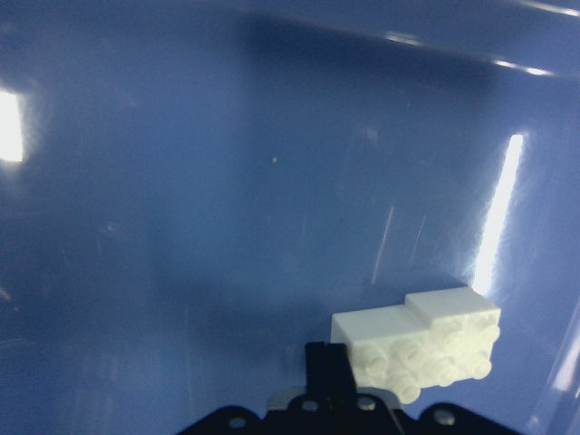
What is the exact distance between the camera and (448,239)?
0.558 feet

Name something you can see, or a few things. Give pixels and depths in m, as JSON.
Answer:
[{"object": "blocks", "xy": [417, 343], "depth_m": 0.154}]

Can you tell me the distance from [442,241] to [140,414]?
0.133 m

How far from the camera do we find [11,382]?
136 millimetres

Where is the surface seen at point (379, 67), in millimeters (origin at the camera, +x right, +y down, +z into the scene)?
(28, -50, 138)

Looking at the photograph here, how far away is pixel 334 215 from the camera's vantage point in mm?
151

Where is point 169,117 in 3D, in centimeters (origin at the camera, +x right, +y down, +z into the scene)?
(-3.6, -3.0, 12.4)

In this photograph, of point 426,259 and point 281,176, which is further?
point 426,259

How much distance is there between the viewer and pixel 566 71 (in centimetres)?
15.9

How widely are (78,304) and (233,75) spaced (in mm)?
87

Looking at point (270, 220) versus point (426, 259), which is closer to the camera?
point (270, 220)

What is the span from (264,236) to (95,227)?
0.175 ft

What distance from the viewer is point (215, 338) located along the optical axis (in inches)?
6.03

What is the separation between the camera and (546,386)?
224 millimetres

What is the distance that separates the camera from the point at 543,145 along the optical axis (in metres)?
0.169

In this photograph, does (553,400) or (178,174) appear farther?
(553,400)

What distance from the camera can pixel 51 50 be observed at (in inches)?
4.33

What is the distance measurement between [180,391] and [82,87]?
0.359ft
